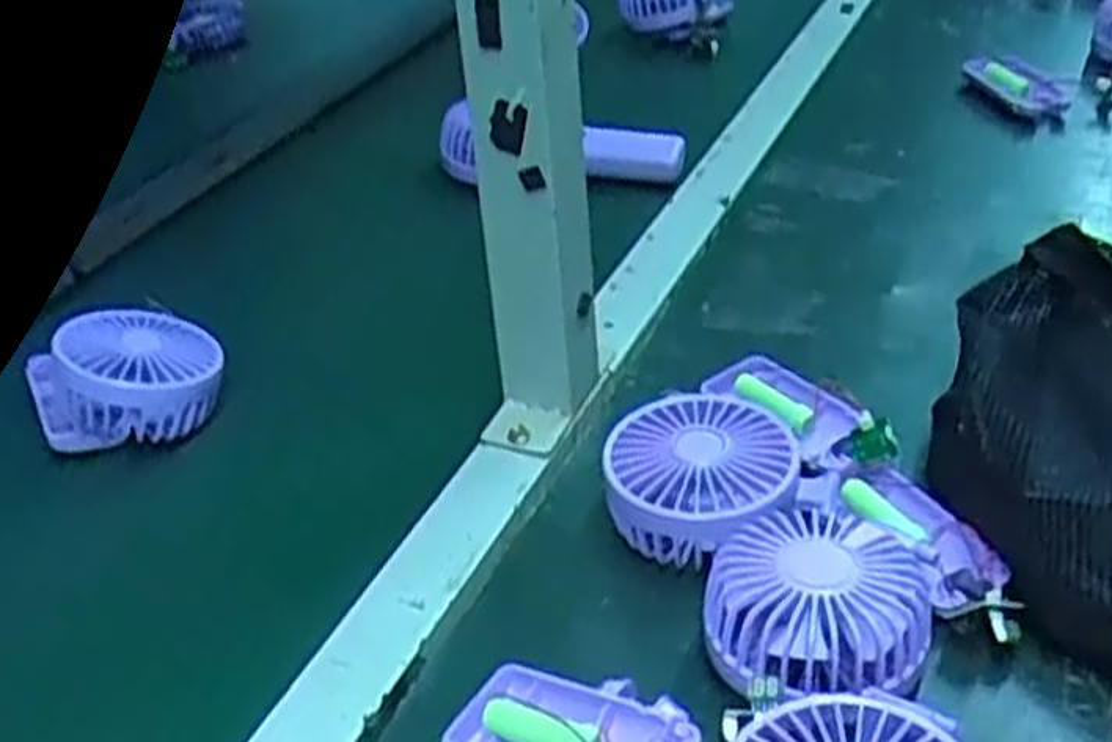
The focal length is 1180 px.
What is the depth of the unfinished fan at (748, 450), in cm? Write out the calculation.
Endpoints: (621, 538), (832, 393)
Real size ≈ 12.0 cm
Size in the image = sqrt((832 - 621)^2 + (538 - 393)^2) = 256 px
Distance = focal length * real size / size in the image = 1180 * 12.0 / 256 = 55.3 cm
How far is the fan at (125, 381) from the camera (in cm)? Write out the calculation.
Endpoints: (26, 379), (223, 379)
Real size ≈ 11.0 cm
Size in the image = 223 - 26 = 197 px
Distance = focal length * real size / size in the image = 1180 * 11.0 / 197 = 65.9 cm
